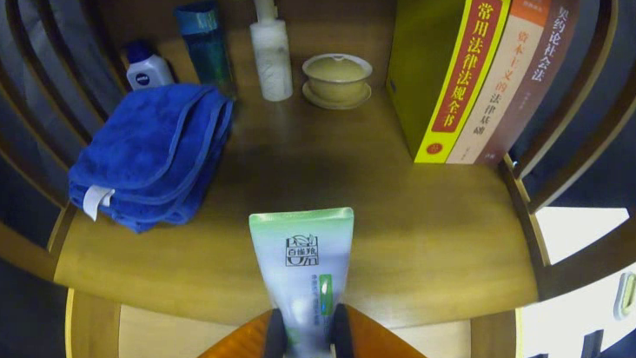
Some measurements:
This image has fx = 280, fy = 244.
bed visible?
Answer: No.
Would you say the white pump bottle or the surface at (441, 88) is farther from the camera?
Answer: The white pump bottle.
Find a tall blue bottle. Give the pixel, then the depth in millimeters.
Answer: (204, 44), 281 millimetres
Locate the folded blue towel and estimate the distance from the camera (millimeters).
Answer: (149, 155), 228 millimetres
Locate the small white-and-blue bottle with one point.
Answer: (147, 69)
Under 300 millimetres from the camera, the surface at (428, 290)?
Answer: Yes.
Quick one: depth of the surface at (498, 77)?
Answer: 191 millimetres.
